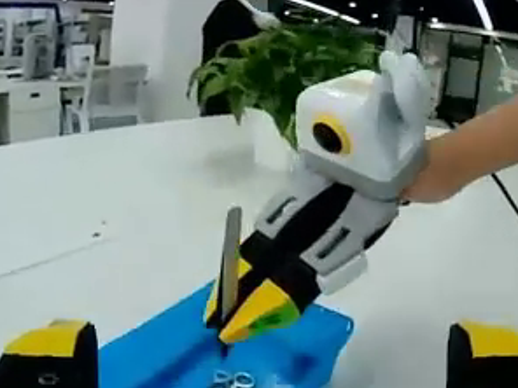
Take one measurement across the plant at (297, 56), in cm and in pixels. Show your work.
True size ≈ 29.7 cm
Endpoints: (235, 117), (334, 22)
Apparent size = sqrt((334 - 235)^2 + (117 - 22)^2) = 137 px
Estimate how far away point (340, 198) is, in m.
0.254
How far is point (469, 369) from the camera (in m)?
0.073
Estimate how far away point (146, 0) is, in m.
3.063
